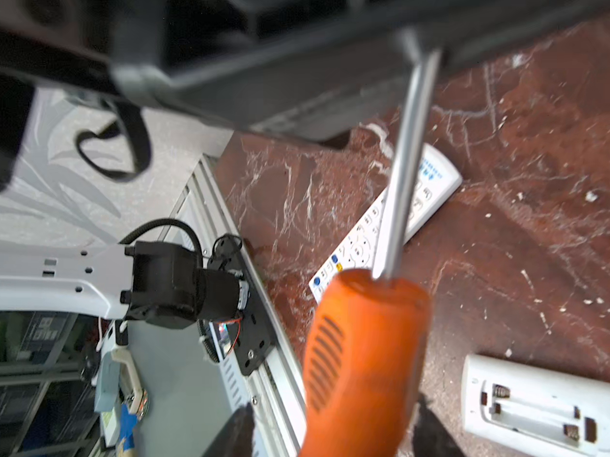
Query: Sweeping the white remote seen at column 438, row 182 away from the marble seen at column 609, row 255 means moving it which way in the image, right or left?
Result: left
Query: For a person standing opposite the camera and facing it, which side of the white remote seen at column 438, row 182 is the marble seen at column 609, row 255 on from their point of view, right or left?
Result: left
